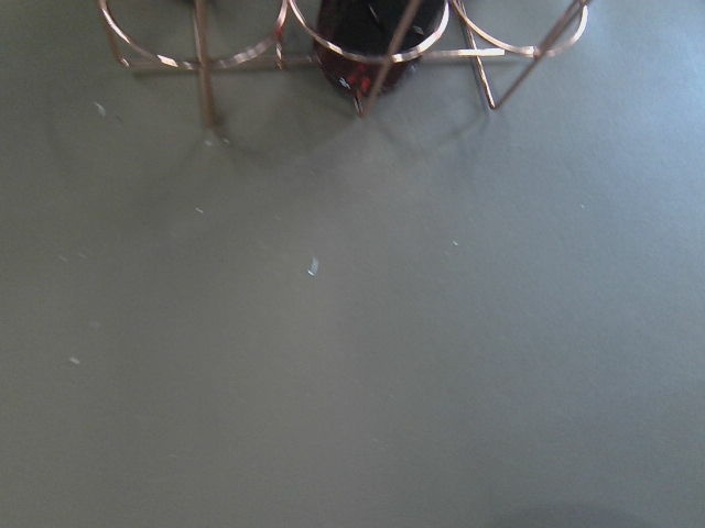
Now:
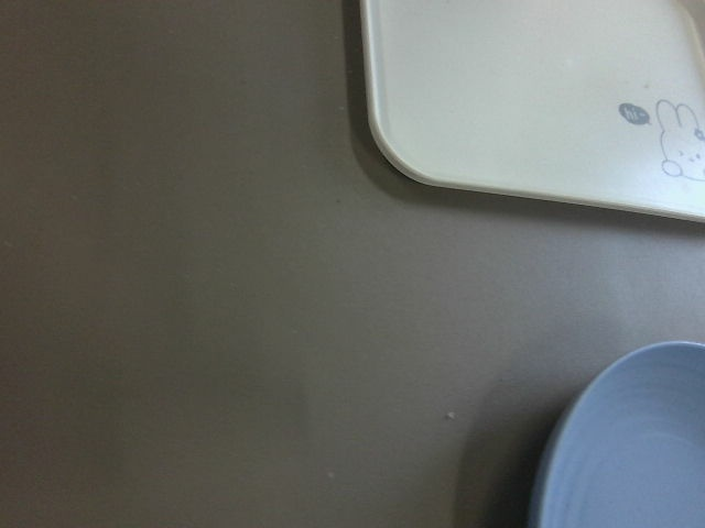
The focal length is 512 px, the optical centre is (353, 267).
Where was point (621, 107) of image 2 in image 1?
out of view
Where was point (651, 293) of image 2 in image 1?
out of view
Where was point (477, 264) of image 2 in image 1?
out of view
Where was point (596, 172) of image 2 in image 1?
out of view
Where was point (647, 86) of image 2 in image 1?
out of view
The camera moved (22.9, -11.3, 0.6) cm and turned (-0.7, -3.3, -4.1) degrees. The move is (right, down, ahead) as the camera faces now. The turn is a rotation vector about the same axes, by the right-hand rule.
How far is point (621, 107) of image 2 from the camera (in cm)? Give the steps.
Same point in image 1: out of view, so can't triangulate
Depth by eye ≈ 39.9 cm
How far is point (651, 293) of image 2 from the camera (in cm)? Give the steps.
Same point in image 1: out of view, so can't triangulate
Depth by eye ≈ 34.7 cm
